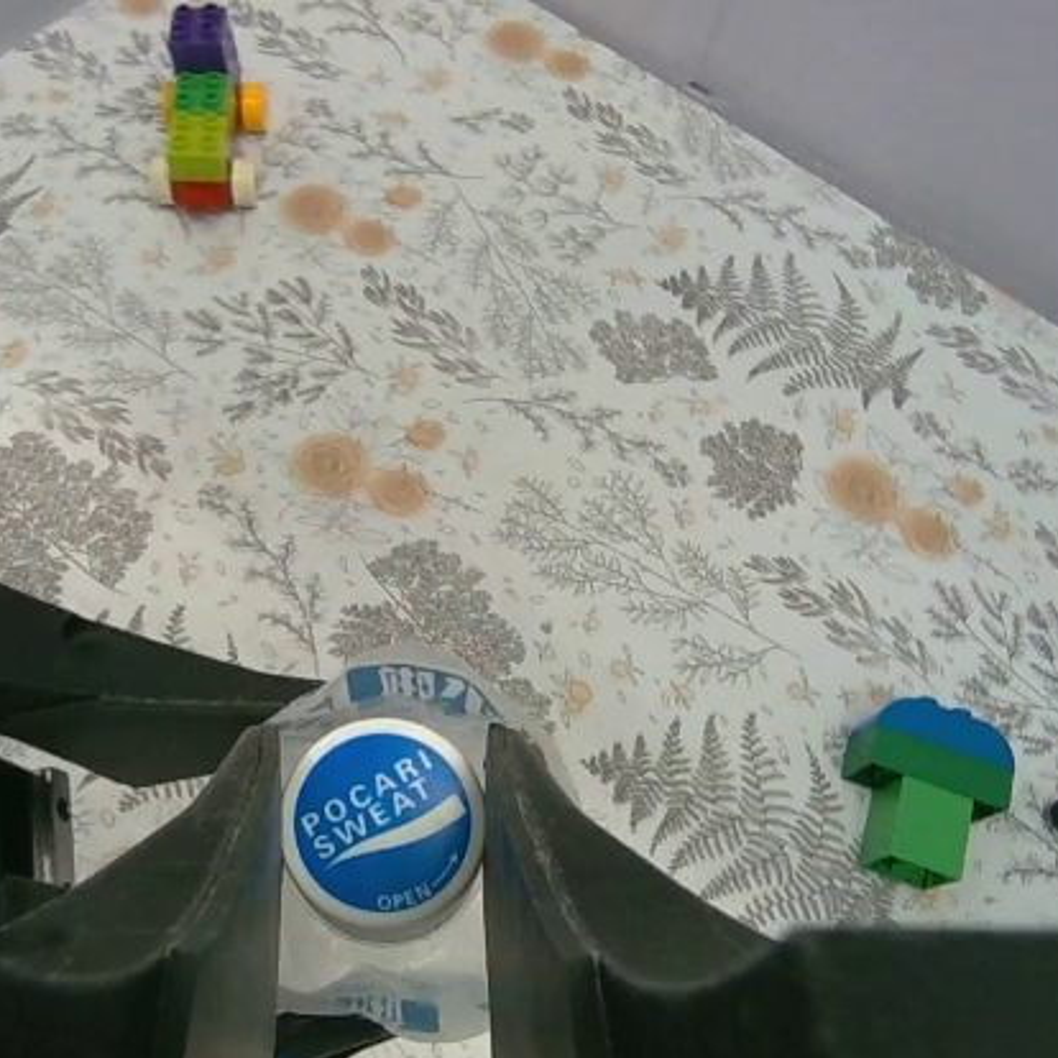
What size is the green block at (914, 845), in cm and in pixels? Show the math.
Real size ≈ 4.6 cm
Opposite edges: (907, 882), (928, 783)
Size in the image = sqrt((928 - 907)^2 + (882 - 783)^2) = 101 px
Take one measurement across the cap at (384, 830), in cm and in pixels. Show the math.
Real size ≈ 3.0 cm
Opposite edges: (384, 719), (384, 939)
Size in the image = 939 - 719 = 220 px
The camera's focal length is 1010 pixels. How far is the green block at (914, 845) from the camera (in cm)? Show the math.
Distance from the camera = focal length * real size / size in the image = 1010 * 4.6 / 101 = 46.0 cm
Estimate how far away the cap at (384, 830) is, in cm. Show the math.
Distance from the camera = focal length * real size / size in the image = 1010 * 3.0 / 220 = 13.8 cm
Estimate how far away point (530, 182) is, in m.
0.624
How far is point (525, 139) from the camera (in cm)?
63.9
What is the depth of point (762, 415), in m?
0.560
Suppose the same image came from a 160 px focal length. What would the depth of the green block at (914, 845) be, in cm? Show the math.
Distance from the camera = focal length * real size / size in the image = 160 * 4.6 / 101 = 7.3 cm
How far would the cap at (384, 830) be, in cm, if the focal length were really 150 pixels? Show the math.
Distance from the camera = focal length * real size / size in the image = 150 * 3.0 / 220 = 2.0 cm
